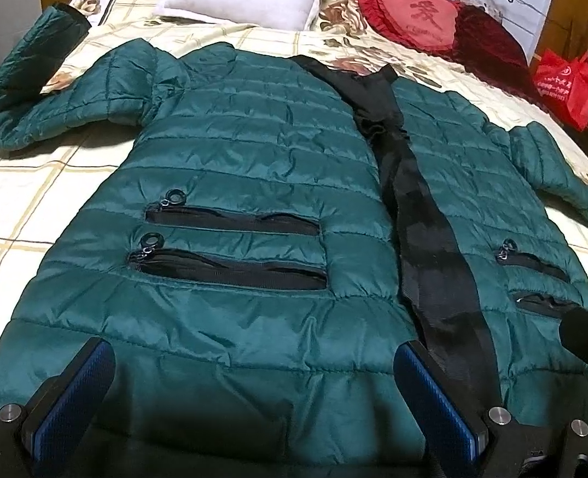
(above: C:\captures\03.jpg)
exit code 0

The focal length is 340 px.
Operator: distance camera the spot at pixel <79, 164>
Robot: 268 mm
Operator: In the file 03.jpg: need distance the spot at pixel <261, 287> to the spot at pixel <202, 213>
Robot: 69 mm
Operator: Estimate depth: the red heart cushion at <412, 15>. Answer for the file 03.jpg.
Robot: 940 mm
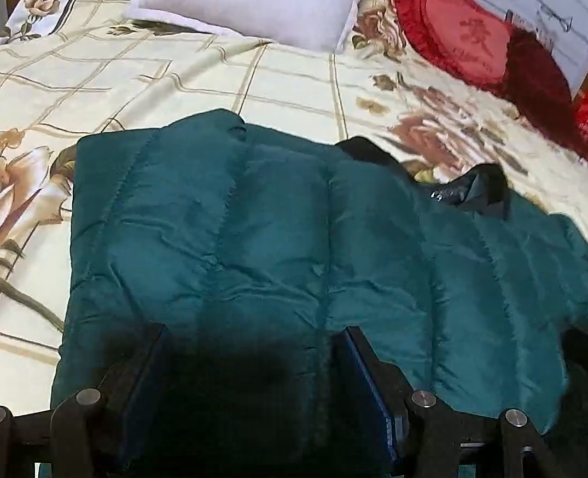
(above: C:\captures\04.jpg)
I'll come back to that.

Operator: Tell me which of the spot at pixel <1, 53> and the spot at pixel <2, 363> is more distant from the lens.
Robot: the spot at pixel <1, 53>
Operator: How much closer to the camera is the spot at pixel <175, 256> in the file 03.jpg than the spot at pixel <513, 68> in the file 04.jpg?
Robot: 589 mm
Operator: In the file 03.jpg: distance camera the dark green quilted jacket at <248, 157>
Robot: 256 mm
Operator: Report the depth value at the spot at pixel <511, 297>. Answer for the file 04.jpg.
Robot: 161 mm
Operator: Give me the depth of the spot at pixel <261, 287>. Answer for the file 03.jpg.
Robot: 173 mm
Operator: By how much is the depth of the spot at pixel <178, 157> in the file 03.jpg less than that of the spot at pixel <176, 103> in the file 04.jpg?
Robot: 54 mm
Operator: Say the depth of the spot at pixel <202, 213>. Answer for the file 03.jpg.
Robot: 210 mm
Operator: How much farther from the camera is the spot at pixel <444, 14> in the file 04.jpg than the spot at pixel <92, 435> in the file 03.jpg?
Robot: 621 mm
